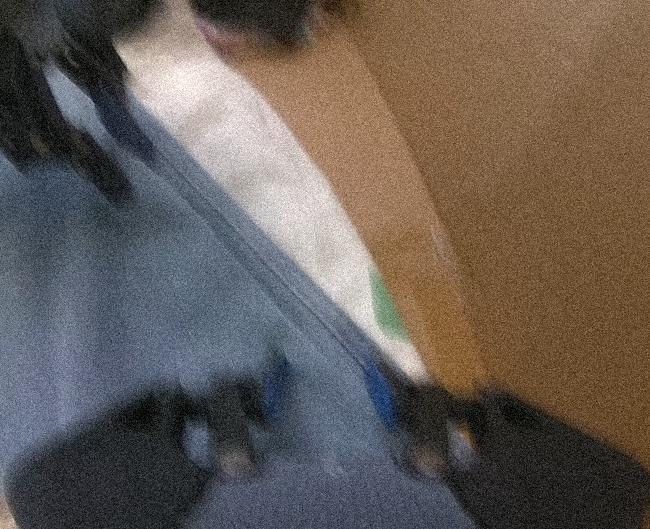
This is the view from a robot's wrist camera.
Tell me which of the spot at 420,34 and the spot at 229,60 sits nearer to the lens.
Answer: The spot at 420,34.
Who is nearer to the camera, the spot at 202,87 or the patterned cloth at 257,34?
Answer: The spot at 202,87.
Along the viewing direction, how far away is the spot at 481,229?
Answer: 0.190 m.
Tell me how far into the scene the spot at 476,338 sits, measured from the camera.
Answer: 0.191 m.
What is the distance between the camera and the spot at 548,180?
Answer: 0.131 m.
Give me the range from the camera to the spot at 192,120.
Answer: 0.218 m.
